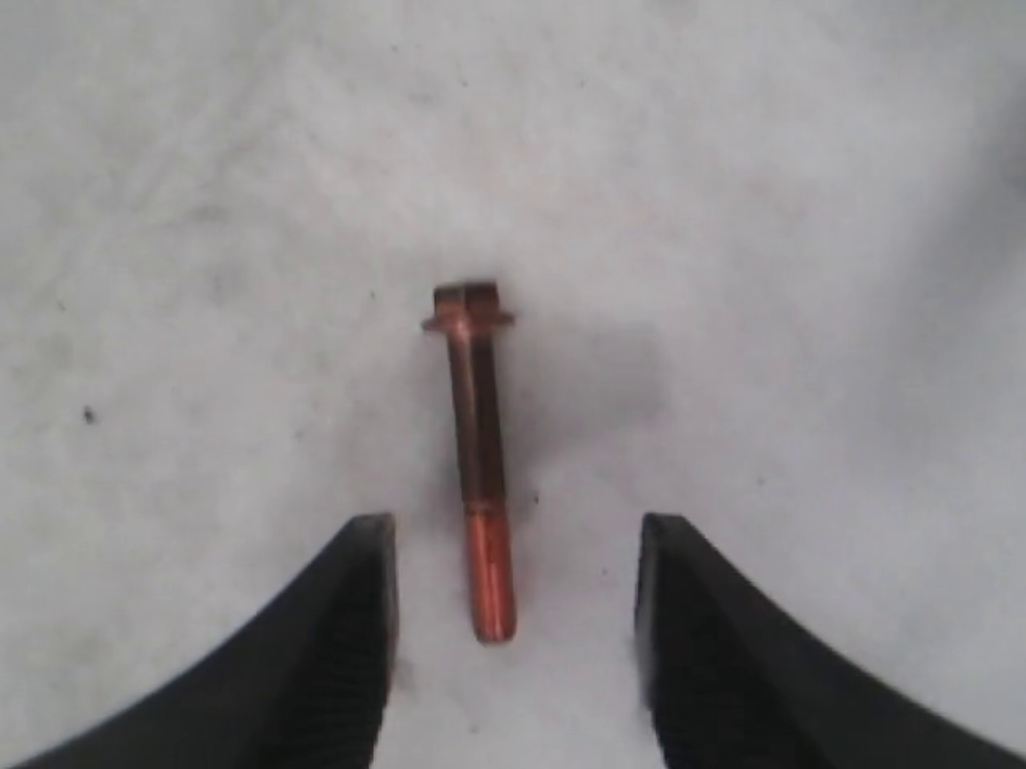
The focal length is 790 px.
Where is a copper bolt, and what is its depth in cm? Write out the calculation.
Position in the image: (476, 457)
Opposite edges: (467, 282), (469, 587)
Size in pixels = √((469 − 467)² + (587 − 282)²) = 305 px
Real size ≈ 6.7 cm
Distance = focal length × real size / size in pixels = 790 × 6.7 / 305 = 17.4 cm
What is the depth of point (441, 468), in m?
0.18
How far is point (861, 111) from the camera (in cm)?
21.5
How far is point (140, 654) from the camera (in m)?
0.16
